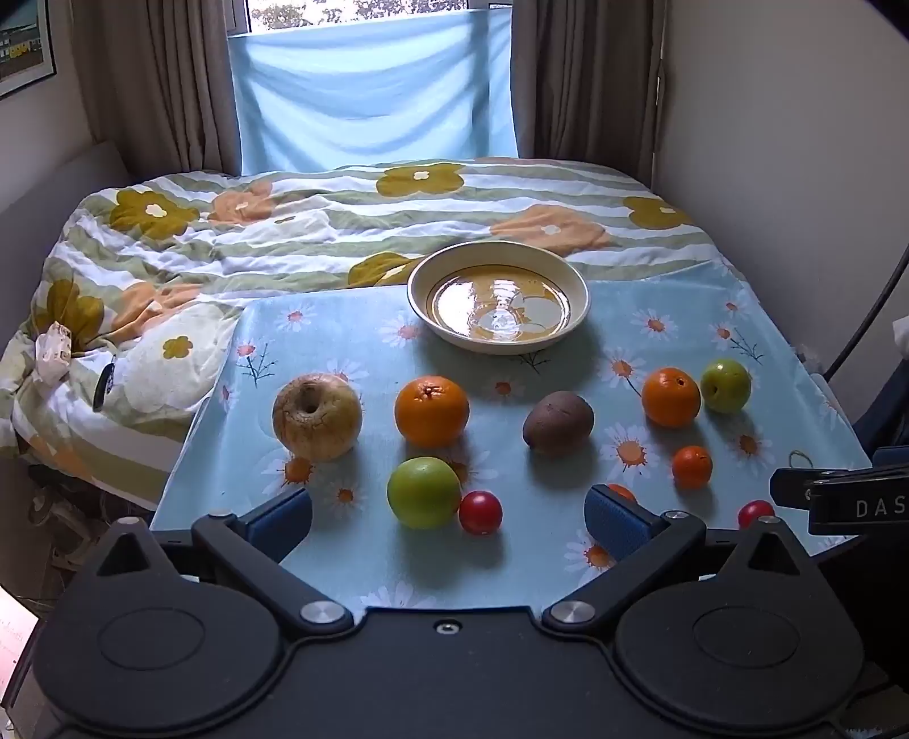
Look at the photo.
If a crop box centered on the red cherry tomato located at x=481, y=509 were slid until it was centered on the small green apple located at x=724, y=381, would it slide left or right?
right
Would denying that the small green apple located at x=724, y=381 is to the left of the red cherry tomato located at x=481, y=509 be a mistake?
no
